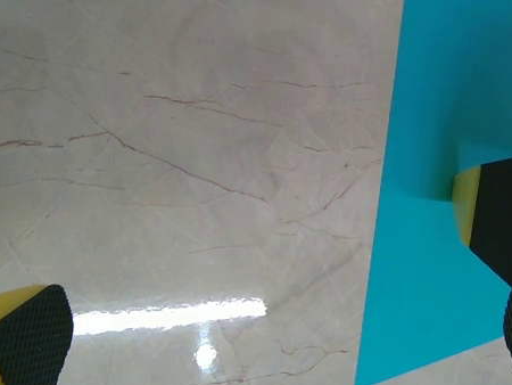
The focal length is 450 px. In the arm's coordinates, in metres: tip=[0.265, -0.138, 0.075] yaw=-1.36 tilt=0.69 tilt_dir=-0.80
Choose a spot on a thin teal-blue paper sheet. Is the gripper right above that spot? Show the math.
Thin teal-blue paper sheet: pixel (497, 74)
Going straight down, the gripper lands at: (176, 232)
Error right in the picture ≈ 0.171 m
Error up in the picture ≈ 0.051 m
Picture right, in the arm's axes = (cos(yaw), sin(yaw)) = (cos(-1.36), sin(-1.36)) = (0.209, -0.978)
Picture up, in the arm's axes = (-sin(yaw), cos(yaw)) = (0.978, 0.209)
Move = error right × picture right + error up × picture up = 0.171 × (0.209, -0.978) + 0.051 × (0.978, 0.209) = (0.086, -0.157) m
Goal = tip + move = (0.265, -0.138) + (0.086, -0.157) = (0.351, -0.295) m
Distance to move = √(0.086² + (-0.157)²) = 0.179 m
Lined up (within 0.02 m)? 0.179 ≥ 0.02, so no
